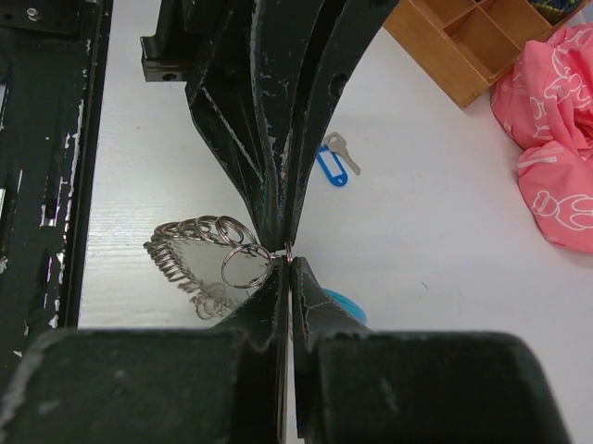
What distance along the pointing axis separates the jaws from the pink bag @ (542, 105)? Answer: About 25.6 cm.
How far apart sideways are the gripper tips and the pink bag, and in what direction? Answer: About 26.6 cm right, I think.
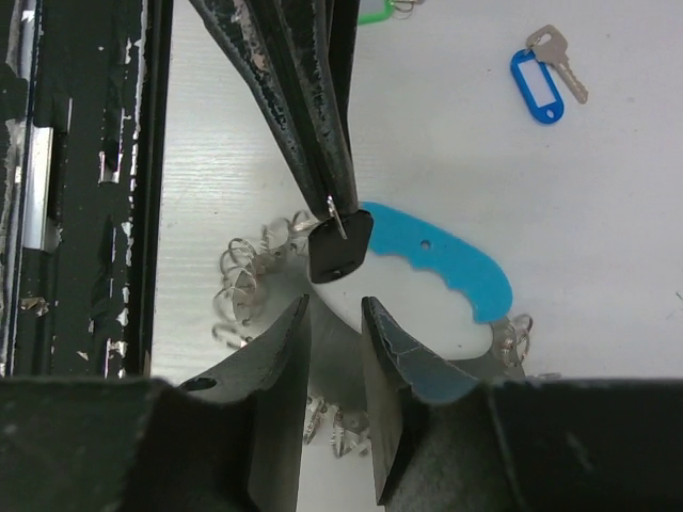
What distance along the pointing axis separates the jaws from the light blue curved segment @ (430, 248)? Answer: About 7.3 cm.
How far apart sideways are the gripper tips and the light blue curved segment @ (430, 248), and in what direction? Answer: About 5.3 cm right, I think.
